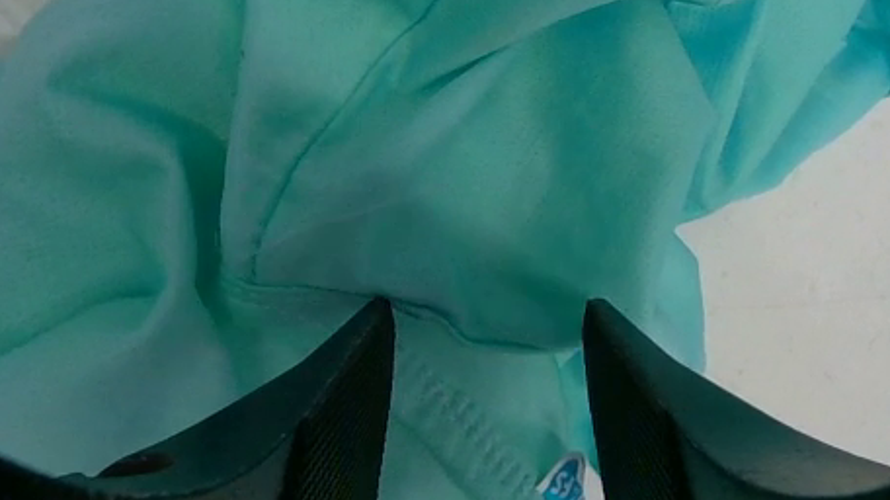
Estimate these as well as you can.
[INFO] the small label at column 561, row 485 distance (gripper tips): 5 centimetres
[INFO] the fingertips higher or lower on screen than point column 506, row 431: higher
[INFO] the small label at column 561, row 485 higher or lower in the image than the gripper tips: lower
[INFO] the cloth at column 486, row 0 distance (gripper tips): 6 centimetres
